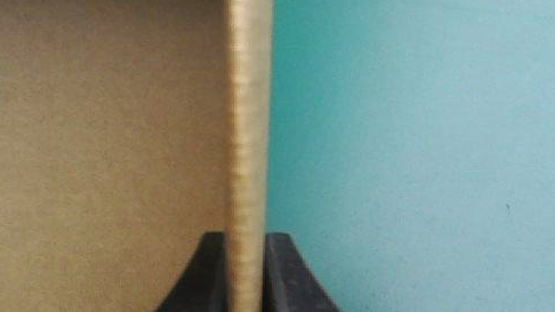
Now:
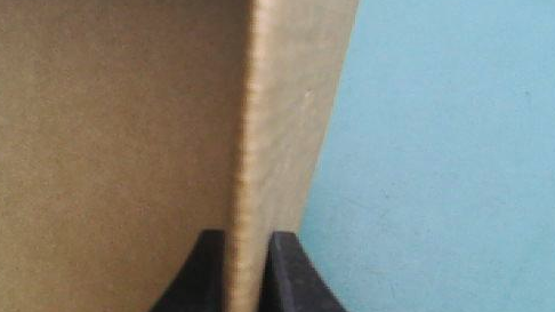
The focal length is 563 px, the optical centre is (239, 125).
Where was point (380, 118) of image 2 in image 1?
[354, 224]
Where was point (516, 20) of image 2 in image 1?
[485, 129]
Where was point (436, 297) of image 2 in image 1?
out of view
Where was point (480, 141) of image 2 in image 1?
[449, 246]
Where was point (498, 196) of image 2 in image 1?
[467, 302]
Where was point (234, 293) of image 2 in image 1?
moved
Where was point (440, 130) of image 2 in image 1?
[410, 236]
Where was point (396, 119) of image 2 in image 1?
[369, 225]
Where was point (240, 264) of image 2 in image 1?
moved
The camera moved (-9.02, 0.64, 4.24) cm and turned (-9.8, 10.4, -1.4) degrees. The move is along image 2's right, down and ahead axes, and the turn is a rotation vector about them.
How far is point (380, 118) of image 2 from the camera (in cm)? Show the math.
Match in image 1: (354, 224)
Lens distortion: small
With the camera's turn undone = (354, 224) rotated by (9.8, -10.4, 1.4) degrees = (248, 127)
Parallax in x = 248 - 380 = -132 px
Pixels from centre = 248 - 239 = 9 px
Depth = (focal length * move right - pixels from centre * move ahead) / parallax = (563 * (-9.02) - 9 * 4.24) / (-132) = (-5078.26 - 38.16) / (-132) = -5116.42 / (-132) = 38.8 cm
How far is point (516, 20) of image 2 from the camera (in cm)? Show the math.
Match in image 1: (485, 129)
Lens distortion: small
With the camera's turn undone = (485, 129) rotated by (9.8, -10.4, 1.4) degrees = (374, 39)
Parallax in x = 374 - 516 = -142 px
Pixels from centre = 374 - 239 = 135 px
Depth = (focal length * move right - pixels from centre * move ahead) / parallax = (563 * (-9.02) - 135 * 4.24) / (-142) = (-5078.26 - 572.4) / (-142) = -5650.66 / (-142) = 39.8 cm
